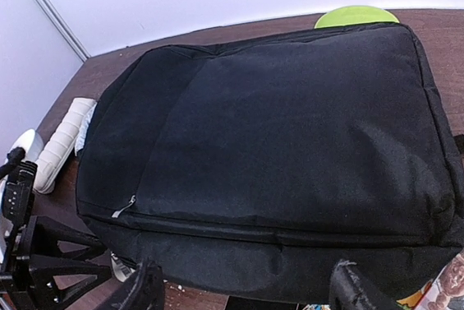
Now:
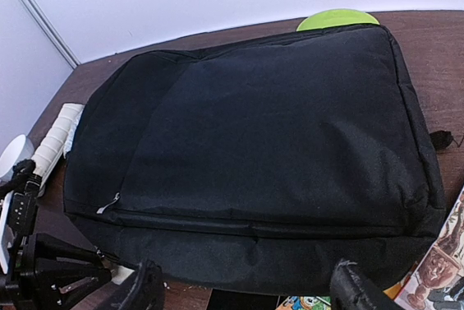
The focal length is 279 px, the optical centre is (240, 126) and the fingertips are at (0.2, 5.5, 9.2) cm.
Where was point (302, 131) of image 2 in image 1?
[329, 135]
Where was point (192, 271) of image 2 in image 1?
[213, 279]
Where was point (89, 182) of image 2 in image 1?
[103, 183]
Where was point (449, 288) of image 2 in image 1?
out of view
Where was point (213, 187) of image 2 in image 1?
[235, 192]
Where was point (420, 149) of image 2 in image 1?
[447, 156]
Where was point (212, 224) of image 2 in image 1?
[234, 230]
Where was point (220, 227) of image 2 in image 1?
[243, 234]
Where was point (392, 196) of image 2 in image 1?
[419, 204]
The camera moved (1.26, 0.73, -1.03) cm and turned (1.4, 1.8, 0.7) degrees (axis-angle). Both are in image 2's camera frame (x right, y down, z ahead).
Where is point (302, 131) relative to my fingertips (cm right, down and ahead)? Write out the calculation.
Same point in image 1: (329, 135)
Lens distortion: too large to triangulate
Depth ≈ 21.9 cm
Right of the camera = (x - centre x) × depth / focal length = (302 - 240) × 21.9 / 279 = 4.9 cm
Down from the camera = (y - centre y) × depth / focal length = (131 - 126) × 21.9 / 279 = 0.4 cm
Offset = (right, down, depth) - fingertips = (4.9, 0.4, 21.9) - (0.2, 5.5, 9.2) = (4.7, -5.1, 12.7) cm
Between the fingers? no
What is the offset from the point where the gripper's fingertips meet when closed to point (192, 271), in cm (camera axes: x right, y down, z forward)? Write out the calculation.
Same point in image 1: (213, 279)
Lens distortion: noticeable, but triangulation still works here
With the camera's turn undone = (213, 279) rotated by (-1.4, -1.8, -0.7) degrees = (206, 289)
Disparity in y = 289 - 271 = 18 px
Pixels from centre = 289 - 126 = 163 px
Depth = (focal length × move down - pixels from centre × move ahead) / disparity = (279 × 0.73 - 163 × (-1.03)) / 18 = (203.67 - (-167.89)) / 18 = 371.56 / 18 = 20.6 cm
Right of the camera ≈ -4.0 cm
Down from the camera ≈ 11.9 cm
Offset = (right, down, depth) - fingertips = (-4.0, 11.9, 20.6) - (0.2, 5.5, 9.2) = (-4.2, 6.4, 11.4) cm
Between the fingers? no
